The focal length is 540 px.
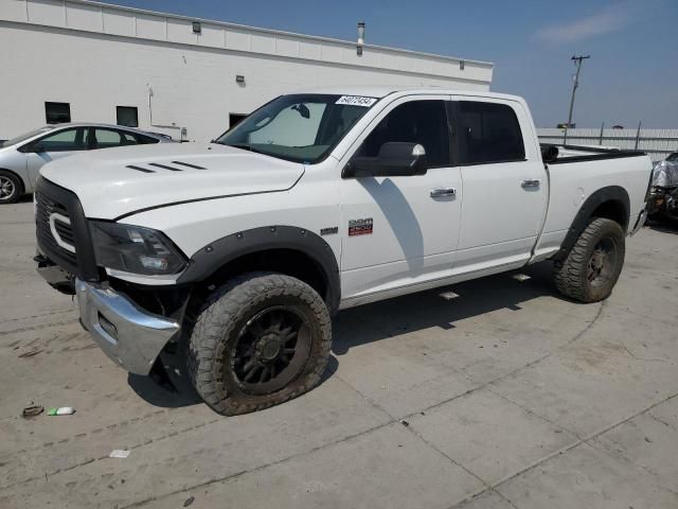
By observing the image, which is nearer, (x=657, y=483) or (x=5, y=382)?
(x=657, y=483)

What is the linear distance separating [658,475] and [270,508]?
204cm

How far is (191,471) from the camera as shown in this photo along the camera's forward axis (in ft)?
8.96

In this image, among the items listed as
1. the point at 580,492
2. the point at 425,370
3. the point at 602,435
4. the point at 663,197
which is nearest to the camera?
the point at 580,492

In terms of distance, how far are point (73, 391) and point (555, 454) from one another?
2.91m

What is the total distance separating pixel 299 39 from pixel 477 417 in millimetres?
20158

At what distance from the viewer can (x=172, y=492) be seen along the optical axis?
2574mm

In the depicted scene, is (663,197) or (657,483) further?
(663,197)

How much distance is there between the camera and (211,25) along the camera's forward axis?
748 inches

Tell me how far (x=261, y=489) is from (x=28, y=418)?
150 centimetres

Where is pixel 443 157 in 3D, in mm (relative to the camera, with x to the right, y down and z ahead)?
(787, -731, 4070)

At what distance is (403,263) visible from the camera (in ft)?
12.7

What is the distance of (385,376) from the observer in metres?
3.80

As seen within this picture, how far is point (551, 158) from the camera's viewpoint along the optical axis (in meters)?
4.98

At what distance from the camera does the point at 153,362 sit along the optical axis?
280 centimetres

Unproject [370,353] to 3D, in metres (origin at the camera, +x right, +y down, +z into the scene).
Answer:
(0.24, 0.76, 4.16)

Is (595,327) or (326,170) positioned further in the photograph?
(595,327)

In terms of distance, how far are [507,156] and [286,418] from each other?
2833 millimetres

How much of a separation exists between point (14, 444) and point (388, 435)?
6.62ft

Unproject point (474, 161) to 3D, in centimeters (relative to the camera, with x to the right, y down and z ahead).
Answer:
(106, -73, 425)

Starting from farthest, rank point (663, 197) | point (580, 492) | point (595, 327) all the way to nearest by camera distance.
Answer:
point (663, 197) → point (595, 327) → point (580, 492)

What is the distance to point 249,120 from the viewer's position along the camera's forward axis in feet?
14.9

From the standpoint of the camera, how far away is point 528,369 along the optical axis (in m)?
4.04
